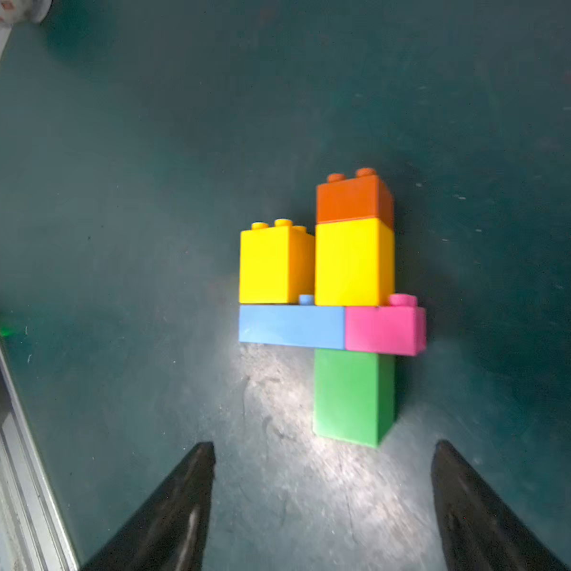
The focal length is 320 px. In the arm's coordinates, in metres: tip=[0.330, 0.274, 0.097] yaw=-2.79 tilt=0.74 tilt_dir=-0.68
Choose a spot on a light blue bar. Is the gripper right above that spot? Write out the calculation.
Light blue bar: pixel (290, 327)
Where the gripper would land: (367, 419)
Offset right in the image ≈ -0.037 m
Offset up in the image ≈ 0.039 m
Image right, in the arm's axes = (cos(yaw), sin(yaw)) = (cos(-2.79), sin(-2.79)) = (-0.939, -0.344)
Image up, in the arm's axes = (-sin(yaw), cos(yaw)) = (0.344, -0.939)
Move = offset right × image right + offset up × image up = -0.037 × (-0.939, -0.344) + 0.039 × (0.344, -0.939) = (0.048, -0.024) m
Target = tip + move = (0.330, 0.274) + (0.048, -0.024) = (0.378, 0.250) m
Distance to move = √(0.048² + (-0.024)²) = 0.054 m
Lined up (within 0.02 m)? 0.054 ≥ 0.02, so no
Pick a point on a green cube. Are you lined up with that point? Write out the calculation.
Green cube: pixel (353, 395)
Where the gripper would land: (367, 419)
Offset right in the image ≈ -0.006 m
Offset up in the image ≈ 0.010 m
Image right, in the arm's axes = (cos(yaw), sin(yaw)) = (cos(-2.79), sin(-2.79)) = (-0.939, -0.344)
Image up, in the arm's axes = (-sin(yaw), cos(yaw)) = (0.344, -0.939)
Move = offset right × image right + offset up × image up = -0.006 × (-0.939, -0.344) + 0.010 × (0.344, -0.939) = (0.009, -0.007) m
Target = tip + move = (0.330, 0.274) + (0.009, -0.007) = (0.339, 0.267) m
Distance to move = √(0.009² + (-0.007)²) = 0.011 m
Lined up (within 0.02 m)? 0.011 < 0.02, so yes
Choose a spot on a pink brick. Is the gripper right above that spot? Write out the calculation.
Pink brick: pixel (386, 329)
Where the gripper would land: (367, 419)
Offset right in the image ≈ 0.012 m
Offset up in the image ≈ 0.038 m
Image right, in the arm's axes = (cos(yaw), sin(yaw)) = (cos(-2.79), sin(-2.79)) = (-0.939, -0.344)
Image up, in the arm's axes = (-sin(yaw), cos(yaw)) = (0.344, -0.939)
Move = offset right × image right + offset up × image up = 0.012 × (-0.939, -0.344) + 0.038 × (0.344, -0.939) = (0.002, -0.040) m
Target = tip + move = (0.330, 0.274) + (0.002, -0.040) = (0.332, 0.234) m
Distance to move = √(0.002² + (-0.040)²) = 0.040 m
Lined up (within 0.02 m)? 0.040 ≥ 0.02, so no
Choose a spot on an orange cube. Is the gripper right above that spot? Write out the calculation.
Orange cube: pixel (353, 201)
Where the gripper would land: (367, 419)
Offset right in the image ≈ -0.002 m
Offset up in the image ≈ 0.096 m
Image right, in the arm's axes = (cos(yaw), sin(yaw)) = (cos(-2.79), sin(-2.79)) = (-0.939, -0.344)
Image up, in the arm's axes = (-sin(yaw), cos(yaw)) = (0.344, -0.939)
Move = offset right × image right + offset up × image up = -0.002 × (-0.939, -0.344) + 0.096 × (0.344, -0.939) = (0.035, -0.089) m
Target = tip + move = (0.330, 0.274) + (0.035, -0.089) = (0.365, 0.185) m
Distance to move = √(0.035² + (-0.089)²) = 0.096 m
Lined up (within 0.02 m)? 0.096 ≥ 0.02, so no
